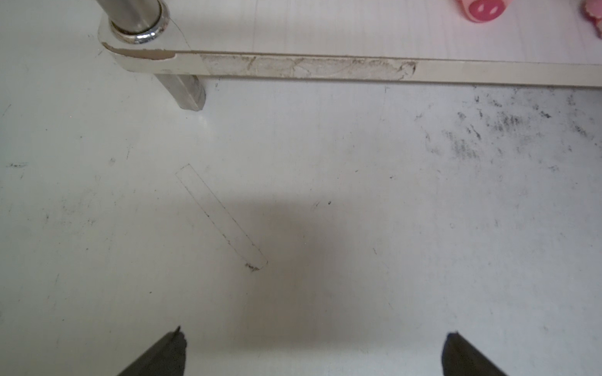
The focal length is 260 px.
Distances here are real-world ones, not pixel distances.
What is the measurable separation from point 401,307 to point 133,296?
0.563 feet

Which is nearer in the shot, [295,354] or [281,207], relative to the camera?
[295,354]

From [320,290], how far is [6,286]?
0.653ft

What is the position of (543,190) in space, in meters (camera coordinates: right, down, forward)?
(0.180, 0.002, 0.183)

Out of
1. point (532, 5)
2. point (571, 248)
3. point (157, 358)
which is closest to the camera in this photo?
point (157, 358)

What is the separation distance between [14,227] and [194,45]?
0.171 meters

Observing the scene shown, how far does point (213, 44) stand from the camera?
0.464 feet

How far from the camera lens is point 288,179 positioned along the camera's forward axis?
0.188 metres

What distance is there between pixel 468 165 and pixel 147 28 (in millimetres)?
219

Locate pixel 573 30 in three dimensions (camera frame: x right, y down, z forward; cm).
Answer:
(15.6, -8.4, 14.4)

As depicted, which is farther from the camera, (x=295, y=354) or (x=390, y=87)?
(x=390, y=87)

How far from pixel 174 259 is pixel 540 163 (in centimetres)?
27.4

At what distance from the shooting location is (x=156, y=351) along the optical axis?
81 millimetres

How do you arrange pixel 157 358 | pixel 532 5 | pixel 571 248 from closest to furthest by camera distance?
pixel 157 358 → pixel 532 5 → pixel 571 248

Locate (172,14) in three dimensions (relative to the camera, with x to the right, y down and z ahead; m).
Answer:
(-0.068, -0.087, 0.147)

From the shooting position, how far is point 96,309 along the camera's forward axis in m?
0.165

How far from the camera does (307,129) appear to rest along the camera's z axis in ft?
0.657

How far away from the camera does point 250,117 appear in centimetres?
20.4

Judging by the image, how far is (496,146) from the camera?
0.635ft

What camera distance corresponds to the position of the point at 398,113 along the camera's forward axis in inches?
7.99

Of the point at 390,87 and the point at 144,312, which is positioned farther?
the point at 390,87

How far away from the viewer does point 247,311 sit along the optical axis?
0.534 feet

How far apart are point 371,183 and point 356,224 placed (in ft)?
0.102
